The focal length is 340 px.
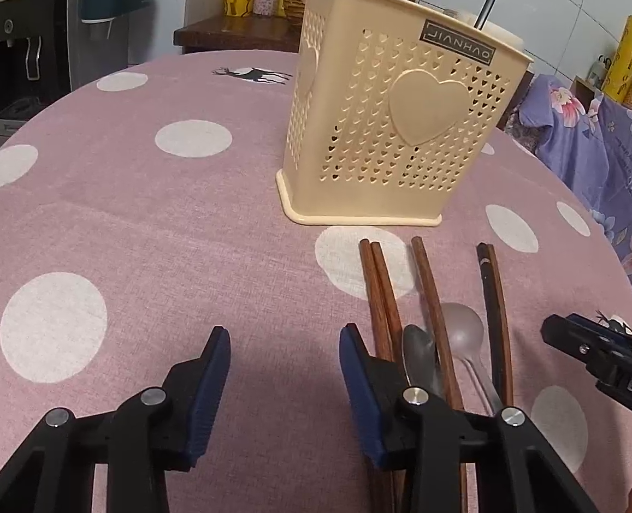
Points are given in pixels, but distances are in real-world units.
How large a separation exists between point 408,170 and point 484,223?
0.412 ft

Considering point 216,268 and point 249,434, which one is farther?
point 216,268

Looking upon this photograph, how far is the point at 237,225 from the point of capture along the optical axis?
21.3 centimetres

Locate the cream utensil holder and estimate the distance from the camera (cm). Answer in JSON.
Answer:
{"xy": [400, 121], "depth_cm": 17.8}

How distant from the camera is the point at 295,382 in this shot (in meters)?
0.153

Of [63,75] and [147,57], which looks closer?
[63,75]

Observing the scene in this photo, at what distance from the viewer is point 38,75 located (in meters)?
0.444

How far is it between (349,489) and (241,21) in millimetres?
964

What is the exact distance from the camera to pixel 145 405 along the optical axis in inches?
2.59

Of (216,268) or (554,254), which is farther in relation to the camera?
(554,254)

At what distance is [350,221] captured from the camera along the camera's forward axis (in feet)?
0.770

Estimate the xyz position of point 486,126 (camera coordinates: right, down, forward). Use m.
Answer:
(0.117, -0.086, 0.193)

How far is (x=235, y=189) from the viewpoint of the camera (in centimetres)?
23.5

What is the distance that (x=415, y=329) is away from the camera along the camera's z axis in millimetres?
171

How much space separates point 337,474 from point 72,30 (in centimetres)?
78.6

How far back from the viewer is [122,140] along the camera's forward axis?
9.80 inches

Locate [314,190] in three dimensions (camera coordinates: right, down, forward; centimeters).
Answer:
(-0.1, -4.2, 21.0)

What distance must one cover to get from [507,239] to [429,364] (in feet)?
0.613
